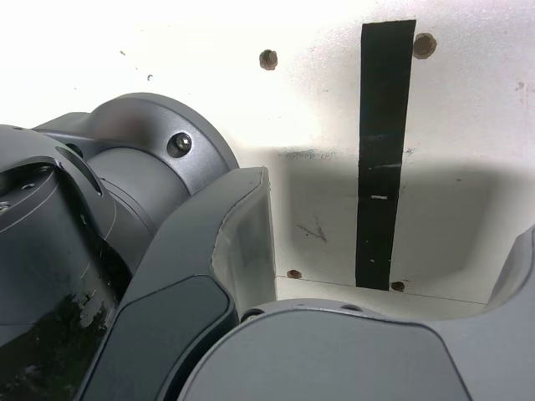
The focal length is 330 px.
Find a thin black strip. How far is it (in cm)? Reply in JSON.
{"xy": [384, 159], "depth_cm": 15.7}
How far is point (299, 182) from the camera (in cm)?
17.8
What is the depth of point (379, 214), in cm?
17.5
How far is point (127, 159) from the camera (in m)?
0.161
